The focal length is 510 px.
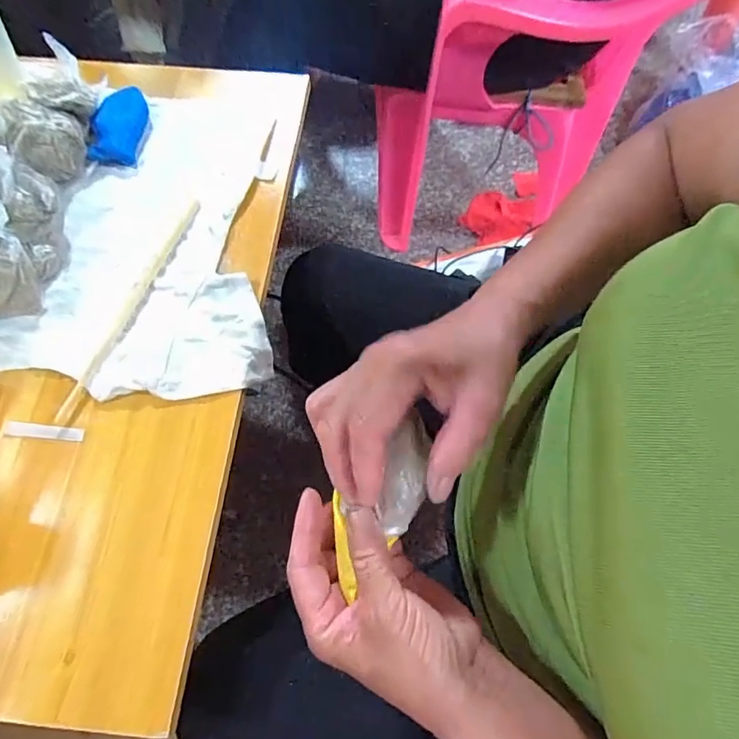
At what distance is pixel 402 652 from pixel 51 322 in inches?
14.99

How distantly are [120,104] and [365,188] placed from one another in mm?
671

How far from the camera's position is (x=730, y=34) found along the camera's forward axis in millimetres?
1121

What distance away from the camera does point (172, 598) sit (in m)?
0.357

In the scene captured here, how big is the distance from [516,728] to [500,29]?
717mm

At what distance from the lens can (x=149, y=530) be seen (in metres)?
0.377

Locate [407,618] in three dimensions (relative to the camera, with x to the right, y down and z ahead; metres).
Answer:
(0.018, 0.122, 0.248)

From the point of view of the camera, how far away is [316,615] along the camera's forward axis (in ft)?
0.897

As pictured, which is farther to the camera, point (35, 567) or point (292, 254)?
point (292, 254)

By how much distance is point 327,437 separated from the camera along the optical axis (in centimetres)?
27.1

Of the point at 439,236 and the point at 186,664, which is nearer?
the point at 186,664

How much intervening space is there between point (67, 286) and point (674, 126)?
47.8cm

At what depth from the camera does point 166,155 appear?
1.632 ft

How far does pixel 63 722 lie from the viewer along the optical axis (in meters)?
0.311

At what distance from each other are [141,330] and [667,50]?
135.3cm

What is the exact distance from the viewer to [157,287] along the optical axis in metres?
0.439

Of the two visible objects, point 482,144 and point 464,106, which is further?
point 482,144

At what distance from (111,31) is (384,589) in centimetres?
91.3

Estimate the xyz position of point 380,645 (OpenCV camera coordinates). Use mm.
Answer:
(5, 135, 246)

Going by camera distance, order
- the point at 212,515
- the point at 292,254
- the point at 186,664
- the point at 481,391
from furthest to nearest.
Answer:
the point at 292,254 → the point at 212,515 → the point at 186,664 → the point at 481,391

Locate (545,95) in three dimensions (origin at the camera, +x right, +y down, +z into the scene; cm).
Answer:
(27.1, -42.1, 77.7)

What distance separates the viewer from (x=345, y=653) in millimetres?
260

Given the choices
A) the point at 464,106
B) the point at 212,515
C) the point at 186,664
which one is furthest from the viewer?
the point at 464,106
